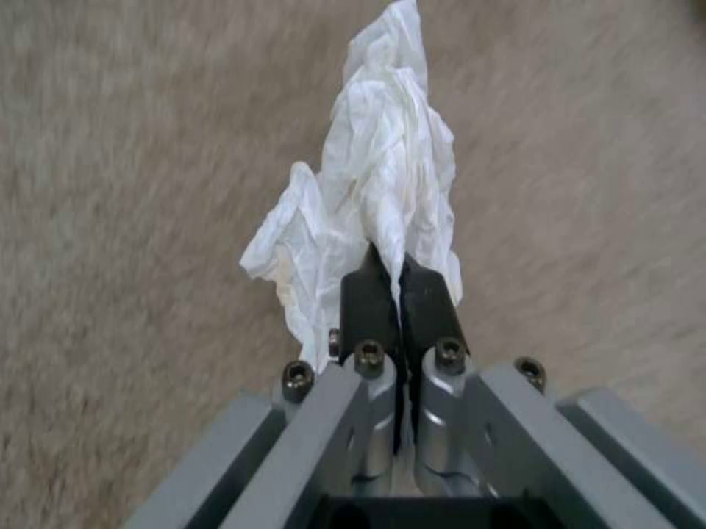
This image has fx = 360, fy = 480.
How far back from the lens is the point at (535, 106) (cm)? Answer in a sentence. The camera's distance to the point at (535, 106) comes out to 19 cm.
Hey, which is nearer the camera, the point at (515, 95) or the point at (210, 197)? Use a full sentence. Between the point at (210, 197) and the point at (515, 95), the nearer to the camera turns out to be the point at (210, 197).
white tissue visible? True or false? True
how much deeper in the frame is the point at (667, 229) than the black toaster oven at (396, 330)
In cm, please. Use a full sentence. I don't see any black toaster oven in this image.
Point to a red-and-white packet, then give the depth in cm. I can't find the red-and-white packet in this picture.
